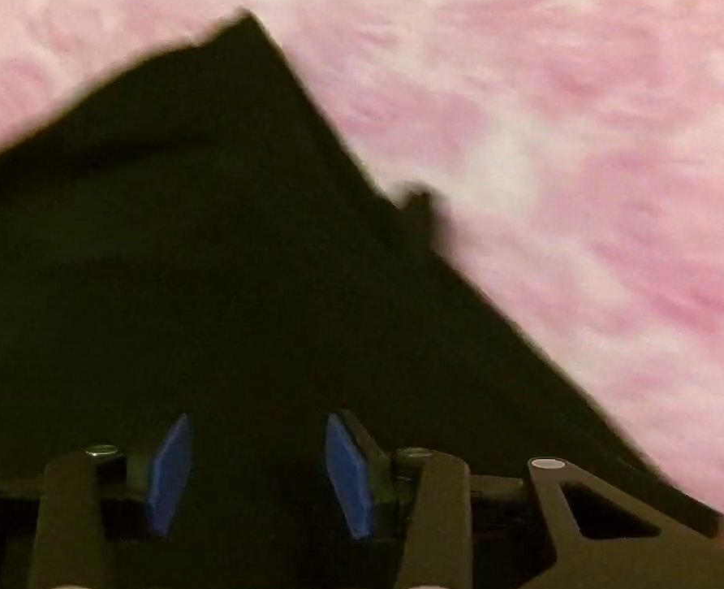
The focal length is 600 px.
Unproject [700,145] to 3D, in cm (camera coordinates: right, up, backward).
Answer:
(15.9, 6.6, -24.3)

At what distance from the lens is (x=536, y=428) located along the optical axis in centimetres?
21.2

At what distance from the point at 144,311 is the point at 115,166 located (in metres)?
0.081

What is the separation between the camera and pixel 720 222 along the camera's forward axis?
9.05 inches

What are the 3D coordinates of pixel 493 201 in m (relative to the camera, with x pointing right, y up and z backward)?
(0.055, 0.038, -0.245)

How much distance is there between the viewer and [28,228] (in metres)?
0.271

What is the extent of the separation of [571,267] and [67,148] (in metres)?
0.249

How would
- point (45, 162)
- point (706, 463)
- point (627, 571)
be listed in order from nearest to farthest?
point (627, 571) → point (706, 463) → point (45, 162)

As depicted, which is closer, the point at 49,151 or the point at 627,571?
the point at 627,571

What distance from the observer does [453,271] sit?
0.236 meters

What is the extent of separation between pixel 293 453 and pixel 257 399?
26 millimetres

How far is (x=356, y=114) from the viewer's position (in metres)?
0.269

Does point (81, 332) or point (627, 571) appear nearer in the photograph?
point (627, 571)

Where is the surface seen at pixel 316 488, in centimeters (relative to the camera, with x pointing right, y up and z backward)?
(-1.5, -7.1, -21.2)

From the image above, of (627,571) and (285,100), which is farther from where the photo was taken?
(285,100)

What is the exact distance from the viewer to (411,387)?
0.739 ft

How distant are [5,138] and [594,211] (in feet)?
1.014

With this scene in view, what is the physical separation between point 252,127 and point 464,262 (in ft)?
0.381

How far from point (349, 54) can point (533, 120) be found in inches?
3.77

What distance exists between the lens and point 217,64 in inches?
11.20

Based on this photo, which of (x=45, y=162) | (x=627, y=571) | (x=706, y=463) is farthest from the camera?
(x=45, y=162)

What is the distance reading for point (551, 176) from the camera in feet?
0.805

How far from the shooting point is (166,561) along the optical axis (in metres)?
0.205
